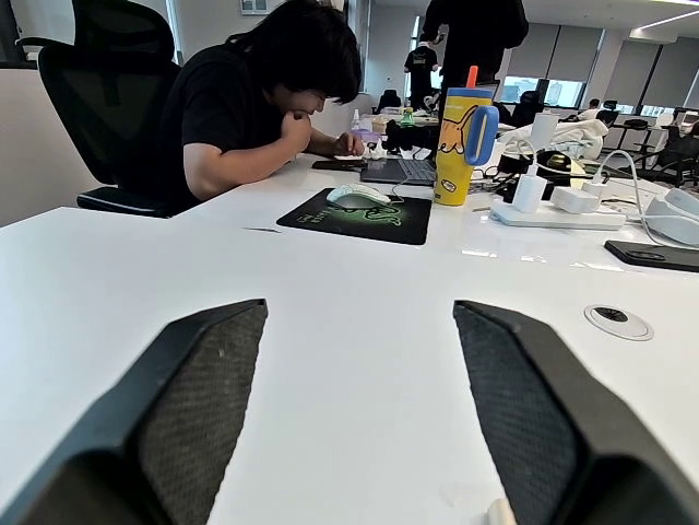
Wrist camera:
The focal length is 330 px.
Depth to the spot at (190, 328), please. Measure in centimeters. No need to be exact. 7
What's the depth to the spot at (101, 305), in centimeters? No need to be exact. 30
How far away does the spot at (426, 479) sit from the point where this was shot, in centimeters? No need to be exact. 18
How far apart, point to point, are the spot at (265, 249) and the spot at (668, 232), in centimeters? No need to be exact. 68
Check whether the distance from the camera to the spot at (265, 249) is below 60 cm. yes
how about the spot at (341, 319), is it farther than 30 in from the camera no
